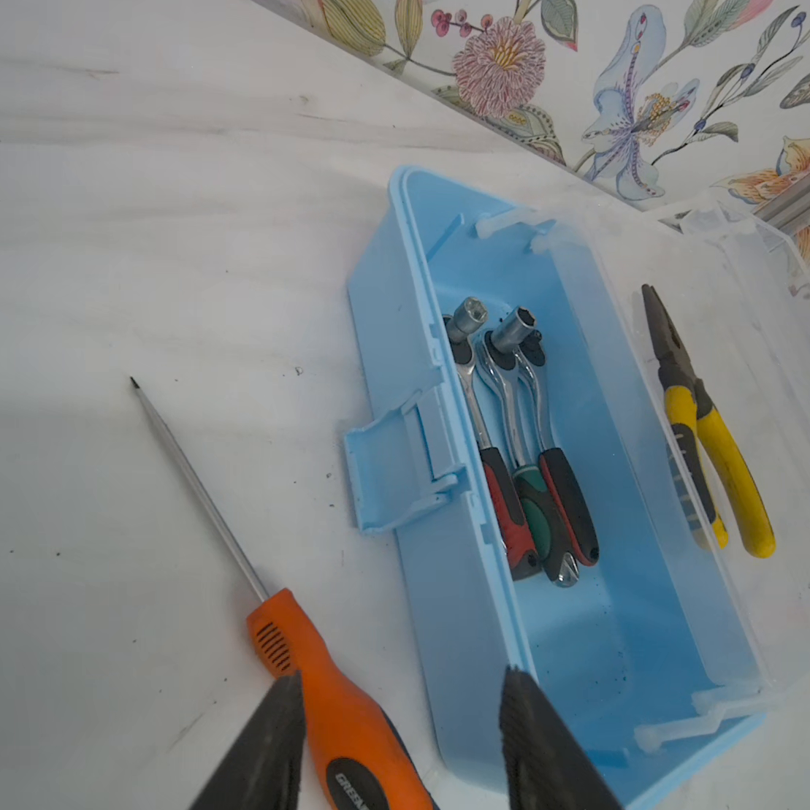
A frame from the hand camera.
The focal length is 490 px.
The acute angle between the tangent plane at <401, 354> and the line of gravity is 10°.
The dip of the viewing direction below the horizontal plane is 48°.
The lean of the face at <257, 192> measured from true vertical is 90°.
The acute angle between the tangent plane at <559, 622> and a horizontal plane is 3°.
